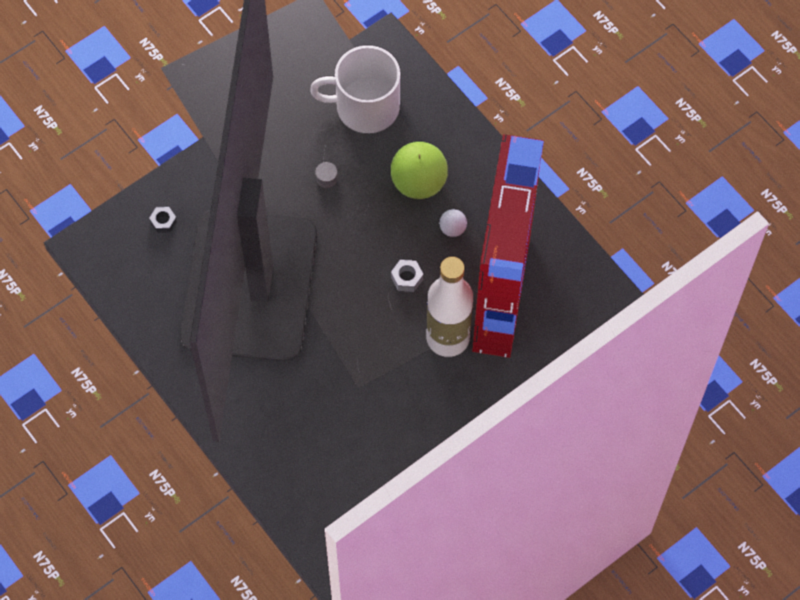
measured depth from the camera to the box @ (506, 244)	2.60 meters
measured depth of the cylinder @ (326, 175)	2.95 meters
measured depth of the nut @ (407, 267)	2.90 meters
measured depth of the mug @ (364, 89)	3.02 meters
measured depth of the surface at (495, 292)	2.67 meters
